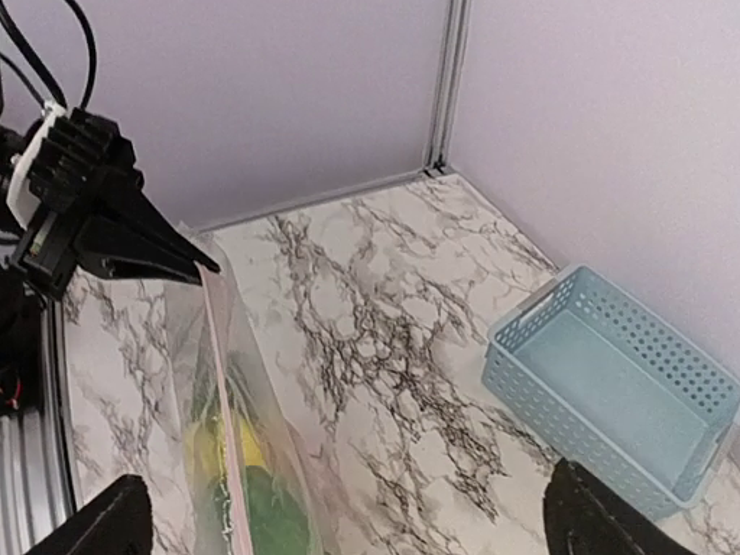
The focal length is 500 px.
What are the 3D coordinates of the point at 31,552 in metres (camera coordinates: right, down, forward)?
(-0.055, 0.046, 0.060)

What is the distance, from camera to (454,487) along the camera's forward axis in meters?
0.481

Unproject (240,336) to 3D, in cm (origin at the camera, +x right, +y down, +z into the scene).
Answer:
(-7.2, 3.3, 27.2)

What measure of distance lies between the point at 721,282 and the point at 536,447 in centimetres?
29.6

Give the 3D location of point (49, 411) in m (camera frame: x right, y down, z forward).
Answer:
(-0.371, 0.162, 0.486)

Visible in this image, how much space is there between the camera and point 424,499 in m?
0.471

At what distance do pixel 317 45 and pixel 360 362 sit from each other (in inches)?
18.66

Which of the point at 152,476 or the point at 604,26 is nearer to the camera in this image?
the point at 152,476

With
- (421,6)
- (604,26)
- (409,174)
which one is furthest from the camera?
(409,174)

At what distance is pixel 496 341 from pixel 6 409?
0.569m

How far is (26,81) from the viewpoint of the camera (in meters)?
0.499

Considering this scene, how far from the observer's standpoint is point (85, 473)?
443 millimetres

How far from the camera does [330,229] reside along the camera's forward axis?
2.509 feet

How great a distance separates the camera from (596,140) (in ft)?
2.036

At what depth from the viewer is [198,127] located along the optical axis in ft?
2.265

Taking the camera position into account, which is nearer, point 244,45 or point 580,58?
point 580,58

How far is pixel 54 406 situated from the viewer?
49.2cm

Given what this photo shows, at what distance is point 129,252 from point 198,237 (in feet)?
1.678

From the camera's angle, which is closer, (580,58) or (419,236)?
(580,58)

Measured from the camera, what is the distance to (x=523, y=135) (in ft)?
2.437

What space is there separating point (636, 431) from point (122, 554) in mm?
599

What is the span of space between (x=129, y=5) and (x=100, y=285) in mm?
390

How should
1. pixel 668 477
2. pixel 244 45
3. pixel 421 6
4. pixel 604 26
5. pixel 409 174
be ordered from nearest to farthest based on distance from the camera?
1. pixel 668 477
2. pixel 604 26
3. pixel 244 45
4. pixel 421 6
5. pixel 409 174
